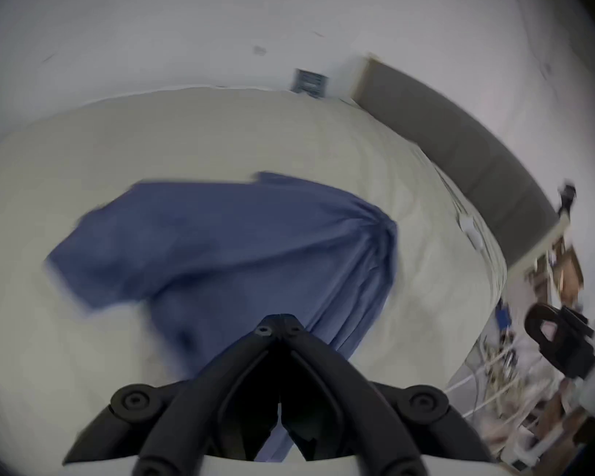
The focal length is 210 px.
- What depth does the camera see point (346, 176) at? Answer in a sentence.
- Point (346, 176) is at a depth of 18.2 inches.
- From where this photo was taken, how far away is point (161, 145)? Answer in a sentence.
- In camera coordinates, point (161, 145) has a depth of 13.3 inches.
- Is point (217, 52) nearer the camera than point (440, 357), or is it the reverse? Answer in a sentence.
- In the comparison between point (217, 52) and point (440, 357), the closer to the camera is point (440, 357).
- how far is it point (444, 257) to point (161, 145)
Answer in a sentence.
- The distance from point (444, 257) to point (161, 145) is 27.0 inches.
- Point (195, 181) from point (217, 52), distance? Answer in a sentence.
- The real-world distance between point (195, 181) and point (217, 52) is approximately 30.3 inches.
- quick q: point (102, 160) under 20 inches from the cam? (Y/N)
- Y
- Please report the distance between the lens and point (195, 181). Answer in a sentence.
- In camera coordinates, point (195, 181) has a depth of 12.0 inches.
- How much distance separates the camera from point (444, 257)? Answer in a sentence.
- In camera coordinates, point (444, 257) has a depth of 16.7 inches.
